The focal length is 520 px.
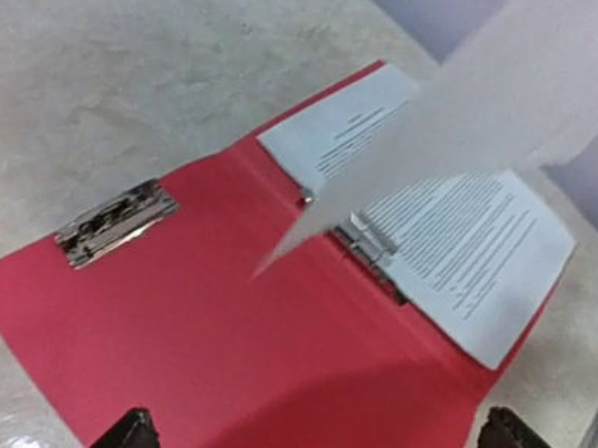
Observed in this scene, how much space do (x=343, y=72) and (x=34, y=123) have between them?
38.5cm

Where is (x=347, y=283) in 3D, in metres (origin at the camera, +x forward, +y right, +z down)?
(0.426, 0.040, 0.049)

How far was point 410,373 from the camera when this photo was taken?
393 millimetres

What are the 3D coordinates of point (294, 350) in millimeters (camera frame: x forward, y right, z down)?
(366, -4, 91)

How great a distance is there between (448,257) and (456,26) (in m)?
0.491

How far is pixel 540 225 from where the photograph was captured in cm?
50.9

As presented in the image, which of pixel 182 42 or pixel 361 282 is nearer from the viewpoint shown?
pixel 361 282

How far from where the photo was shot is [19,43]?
42.5 centimetres

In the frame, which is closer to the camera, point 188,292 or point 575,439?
point 188,292

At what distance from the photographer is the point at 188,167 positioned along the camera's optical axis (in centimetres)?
42.8

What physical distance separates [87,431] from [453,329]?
0.976ft

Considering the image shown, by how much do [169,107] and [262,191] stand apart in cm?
12.0

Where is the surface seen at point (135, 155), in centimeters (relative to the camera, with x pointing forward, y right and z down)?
(41.4, -13.5, -5.5)

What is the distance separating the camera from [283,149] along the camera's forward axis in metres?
0.476

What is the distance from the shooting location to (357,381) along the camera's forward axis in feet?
1.217

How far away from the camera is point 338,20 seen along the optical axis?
721mm

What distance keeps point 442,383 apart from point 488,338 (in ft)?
0.203

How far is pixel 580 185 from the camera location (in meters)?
0.714

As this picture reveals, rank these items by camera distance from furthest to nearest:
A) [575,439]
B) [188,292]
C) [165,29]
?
1. [165,29]
2. [575,439]
3. [188,292]

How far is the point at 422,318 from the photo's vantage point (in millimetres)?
431

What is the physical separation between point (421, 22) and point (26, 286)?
75.3 cm

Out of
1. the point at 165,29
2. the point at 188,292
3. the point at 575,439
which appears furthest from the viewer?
the point at 165,29

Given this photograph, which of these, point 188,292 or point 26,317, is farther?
point 188,292
